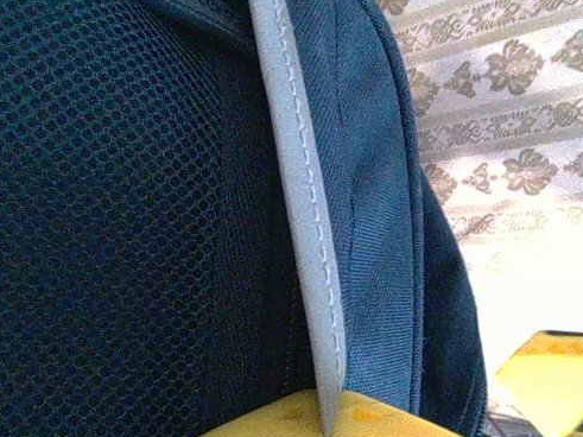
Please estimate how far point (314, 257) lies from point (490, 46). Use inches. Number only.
24.3
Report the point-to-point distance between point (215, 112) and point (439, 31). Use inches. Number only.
23.7
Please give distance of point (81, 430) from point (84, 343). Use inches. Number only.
0.6
